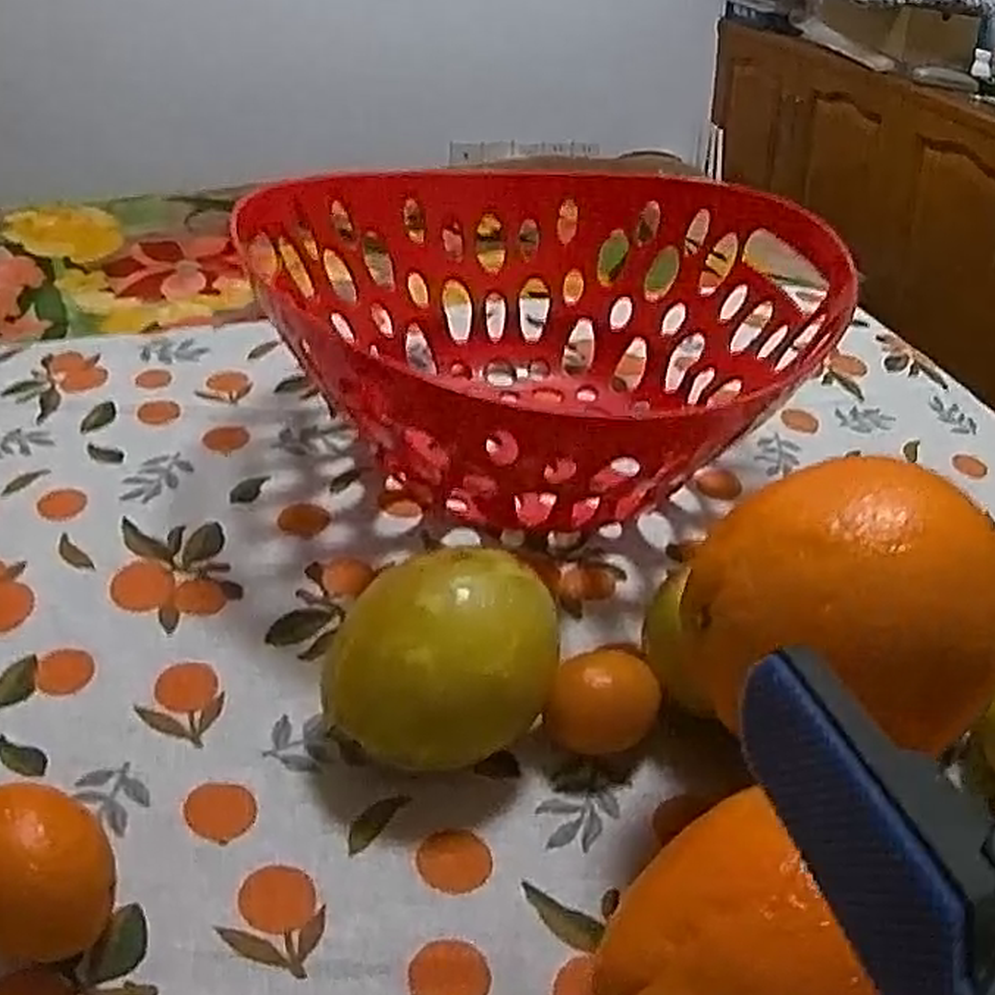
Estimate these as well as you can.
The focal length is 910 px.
Prompt: Pick the item nearer the photo's right edge: the round green fruit at (444, 660) or the small orange at (28, 869)?
Response: the round green fruit

Prompt: If I want to set a napkin beside the small orange at (28, 869) on the side away from the round green fruit at (444, 660), which side of the small orange at (28, 869) is that in the image, left or right?
Response: left

